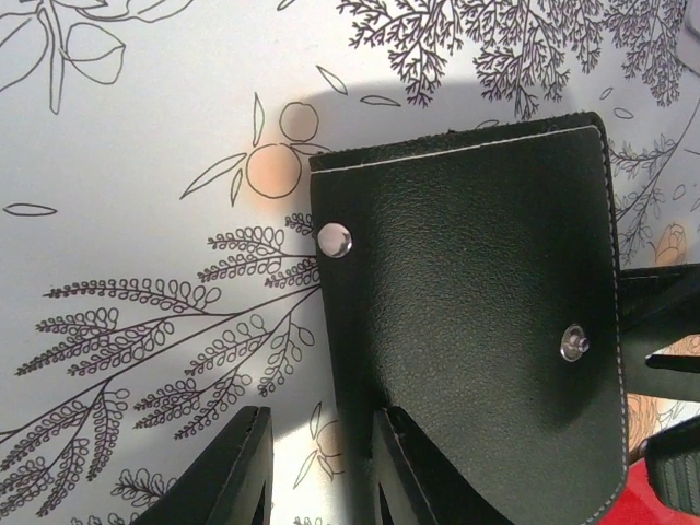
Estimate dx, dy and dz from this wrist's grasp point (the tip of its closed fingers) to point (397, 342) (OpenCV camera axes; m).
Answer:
(0.014, -0.018, 0.000)

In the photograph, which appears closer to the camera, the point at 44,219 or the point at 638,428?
the point at 44,219

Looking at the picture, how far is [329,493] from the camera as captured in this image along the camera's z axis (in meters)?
0.11

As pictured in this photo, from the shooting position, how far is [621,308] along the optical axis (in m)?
0.13

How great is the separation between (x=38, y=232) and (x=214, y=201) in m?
0.03

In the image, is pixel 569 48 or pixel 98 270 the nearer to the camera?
pixel 98 270

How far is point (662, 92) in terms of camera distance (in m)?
0.15

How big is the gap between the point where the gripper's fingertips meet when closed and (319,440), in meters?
0.01

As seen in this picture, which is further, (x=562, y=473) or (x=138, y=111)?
(x=562, y=473)

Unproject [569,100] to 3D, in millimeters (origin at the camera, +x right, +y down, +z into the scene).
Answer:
(58, -43, 130)

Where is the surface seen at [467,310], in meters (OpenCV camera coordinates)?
(0.024, 0.010, 0.102)

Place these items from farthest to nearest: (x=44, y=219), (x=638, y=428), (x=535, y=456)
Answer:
1. (x=638, y=428)
2. (x=535, y=456)
3. (x=44, y=219)

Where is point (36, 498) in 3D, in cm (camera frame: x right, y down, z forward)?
(-5.5, 4.1, 7.8)

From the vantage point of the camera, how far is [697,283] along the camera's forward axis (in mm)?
130

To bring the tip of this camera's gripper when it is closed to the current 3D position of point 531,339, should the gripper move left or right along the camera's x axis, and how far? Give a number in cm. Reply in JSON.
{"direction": "right", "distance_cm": 4.6}

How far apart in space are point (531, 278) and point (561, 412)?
1.45 inches

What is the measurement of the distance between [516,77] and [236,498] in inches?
4.39

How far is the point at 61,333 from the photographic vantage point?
0.252 ft

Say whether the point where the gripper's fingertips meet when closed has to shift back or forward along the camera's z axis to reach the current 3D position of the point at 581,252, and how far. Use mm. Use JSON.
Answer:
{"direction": "forward", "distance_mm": 21}

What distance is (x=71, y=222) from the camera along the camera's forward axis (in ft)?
0.25

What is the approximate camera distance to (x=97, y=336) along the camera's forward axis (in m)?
0.08

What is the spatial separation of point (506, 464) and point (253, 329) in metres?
0.07

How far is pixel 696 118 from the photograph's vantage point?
0.522ft

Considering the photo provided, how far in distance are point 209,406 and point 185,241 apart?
0.03 meters

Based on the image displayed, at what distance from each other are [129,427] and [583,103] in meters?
0.14

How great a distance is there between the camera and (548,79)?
12.5 cm

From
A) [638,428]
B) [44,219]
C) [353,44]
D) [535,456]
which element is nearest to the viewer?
[44,219]
